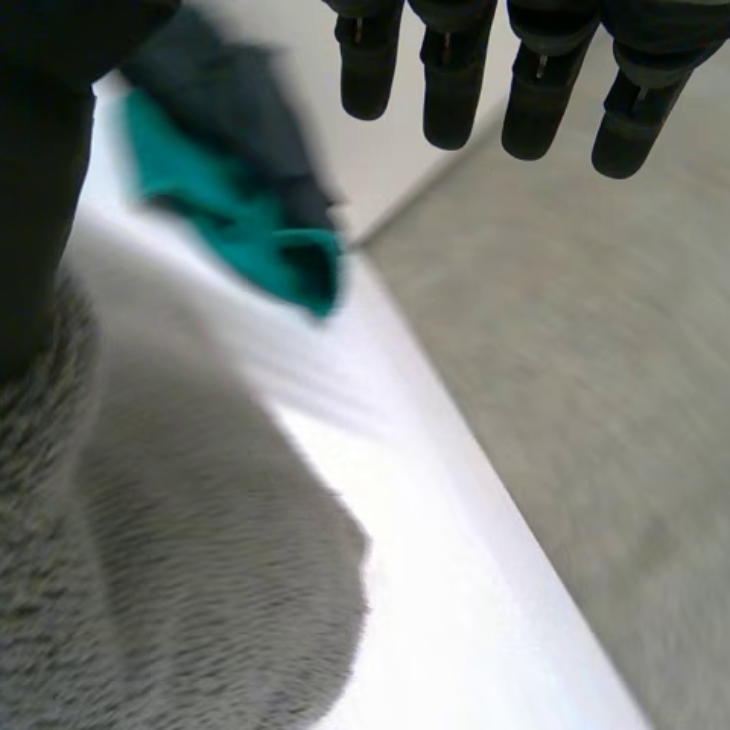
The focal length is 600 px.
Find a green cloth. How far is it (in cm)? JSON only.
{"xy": [184, 175], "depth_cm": 46.7}
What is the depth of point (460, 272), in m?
0.856
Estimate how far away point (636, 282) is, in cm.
69.7
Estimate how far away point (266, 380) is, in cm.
40.2
